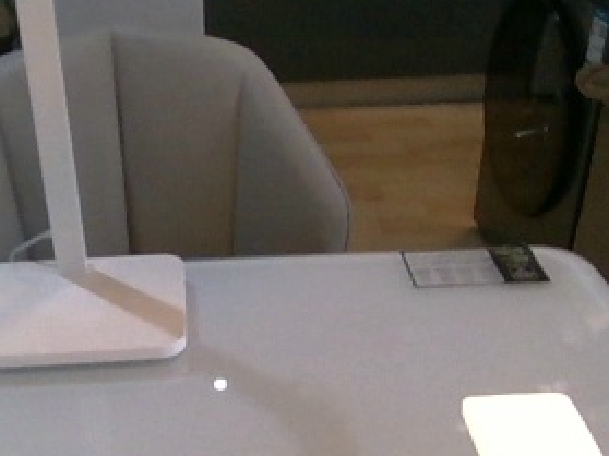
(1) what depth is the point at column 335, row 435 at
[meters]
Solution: 0.661 meters
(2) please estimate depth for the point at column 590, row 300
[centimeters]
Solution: 85.9 centimeters
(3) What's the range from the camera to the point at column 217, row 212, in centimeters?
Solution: 108.5 centimeters
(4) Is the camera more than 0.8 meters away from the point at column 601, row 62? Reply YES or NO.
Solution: YES
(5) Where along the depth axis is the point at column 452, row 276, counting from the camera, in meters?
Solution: 0.892 meters
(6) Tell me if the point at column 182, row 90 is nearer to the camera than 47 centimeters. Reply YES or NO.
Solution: NO
